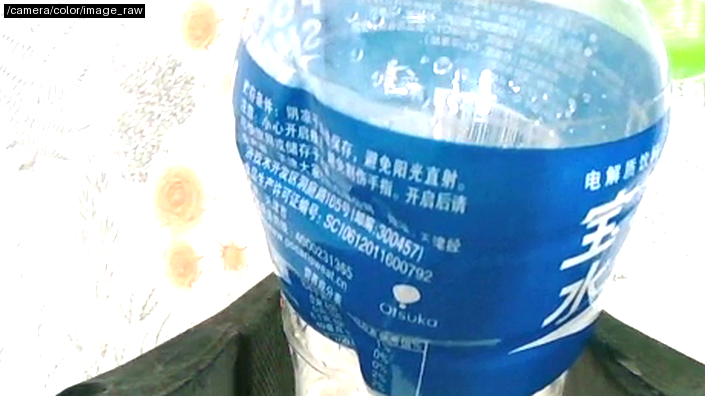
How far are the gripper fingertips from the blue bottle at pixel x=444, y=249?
8.0 cm.

